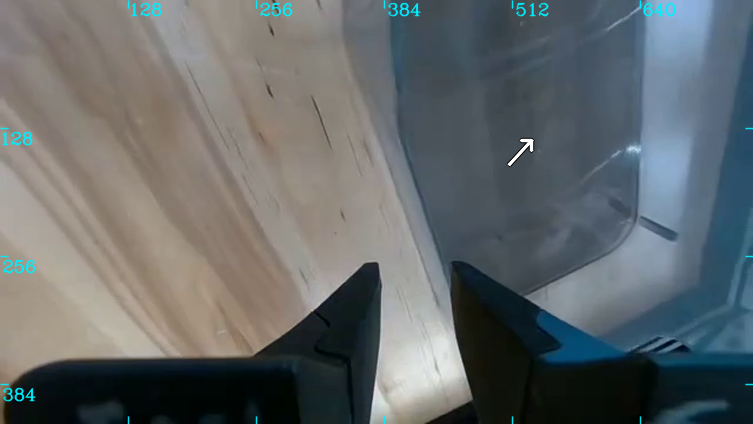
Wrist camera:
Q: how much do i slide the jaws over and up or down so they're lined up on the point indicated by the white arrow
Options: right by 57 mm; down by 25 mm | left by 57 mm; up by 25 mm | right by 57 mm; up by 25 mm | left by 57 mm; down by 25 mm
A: right by 57 mm; up by 25 mm
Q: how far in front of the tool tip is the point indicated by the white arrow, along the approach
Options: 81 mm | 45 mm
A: 81 mm
